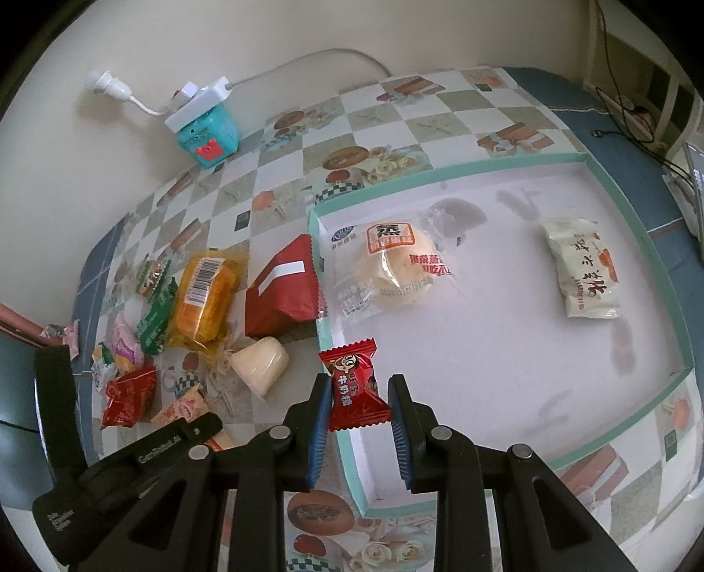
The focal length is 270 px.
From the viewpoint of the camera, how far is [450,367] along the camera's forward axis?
16.6cm

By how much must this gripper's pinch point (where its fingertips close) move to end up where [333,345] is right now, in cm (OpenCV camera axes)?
(-1.6, -1.4, 4.4)

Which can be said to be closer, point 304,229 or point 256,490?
point 256,490

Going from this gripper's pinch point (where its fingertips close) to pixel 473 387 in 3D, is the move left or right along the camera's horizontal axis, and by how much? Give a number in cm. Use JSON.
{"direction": "right", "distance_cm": 7.4}

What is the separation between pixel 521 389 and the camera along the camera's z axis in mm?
148

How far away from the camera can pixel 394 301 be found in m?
0.166

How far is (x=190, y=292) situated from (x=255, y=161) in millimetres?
219

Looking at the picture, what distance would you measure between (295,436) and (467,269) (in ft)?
0.534

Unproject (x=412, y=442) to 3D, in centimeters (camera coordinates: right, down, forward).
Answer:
(1.7, 4.0, 7.4)

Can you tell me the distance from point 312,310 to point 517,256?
15.6cm

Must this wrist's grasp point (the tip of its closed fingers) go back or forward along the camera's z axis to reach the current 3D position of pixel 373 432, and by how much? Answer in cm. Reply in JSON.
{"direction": "forward", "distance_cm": 3.6}

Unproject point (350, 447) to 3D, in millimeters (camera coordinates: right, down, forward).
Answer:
(-4, 81, 146)

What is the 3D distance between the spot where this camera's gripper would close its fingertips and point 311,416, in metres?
0.045

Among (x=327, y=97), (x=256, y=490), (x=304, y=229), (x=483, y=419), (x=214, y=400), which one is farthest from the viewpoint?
(x=327, y=97)

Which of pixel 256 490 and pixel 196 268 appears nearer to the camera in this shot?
pixel 256 490

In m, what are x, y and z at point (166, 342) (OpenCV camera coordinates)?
(-0.180, 0.031, 0.210)

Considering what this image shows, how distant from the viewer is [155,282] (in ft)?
0.883

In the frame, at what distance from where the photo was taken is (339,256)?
0.171 meters

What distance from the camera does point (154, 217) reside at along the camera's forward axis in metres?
0.359

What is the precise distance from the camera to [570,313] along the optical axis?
14.0 centimetres

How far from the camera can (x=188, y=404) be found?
0.179 meters

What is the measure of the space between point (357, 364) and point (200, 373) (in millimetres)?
180

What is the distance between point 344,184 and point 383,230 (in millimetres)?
121

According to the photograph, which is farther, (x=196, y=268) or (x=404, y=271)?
(x=196, y=268)

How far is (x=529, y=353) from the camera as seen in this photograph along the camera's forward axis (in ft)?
0.503

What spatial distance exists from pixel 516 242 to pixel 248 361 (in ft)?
0.710

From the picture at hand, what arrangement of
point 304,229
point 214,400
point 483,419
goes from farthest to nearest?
point 304,229
point 214,400
point 483,419
